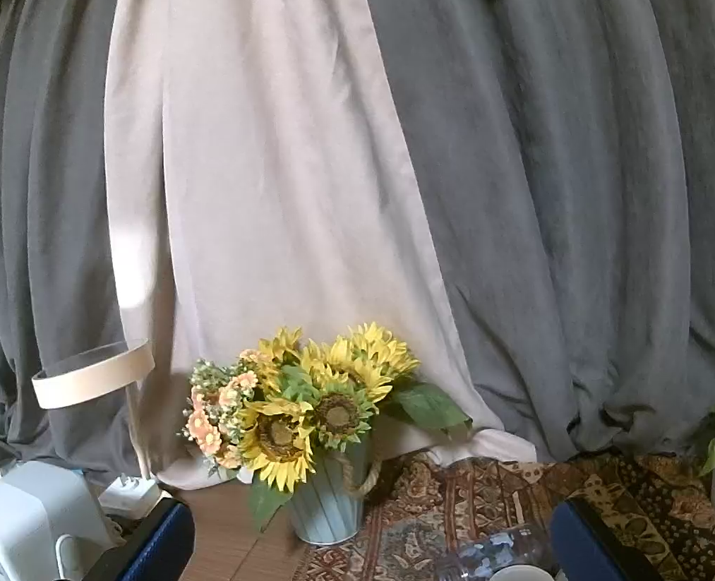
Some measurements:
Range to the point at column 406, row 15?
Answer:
Estimated at 52.3 cm.
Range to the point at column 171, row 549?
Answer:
Around 8.2 cm.
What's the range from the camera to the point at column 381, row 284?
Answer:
Somewhere near 56.4 cm.
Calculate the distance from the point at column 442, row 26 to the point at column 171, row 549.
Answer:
About 58.9 cm.
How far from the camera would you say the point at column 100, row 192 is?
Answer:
It's about 64.2 cm away.
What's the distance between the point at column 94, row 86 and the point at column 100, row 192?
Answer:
It's about 20.2 cm.
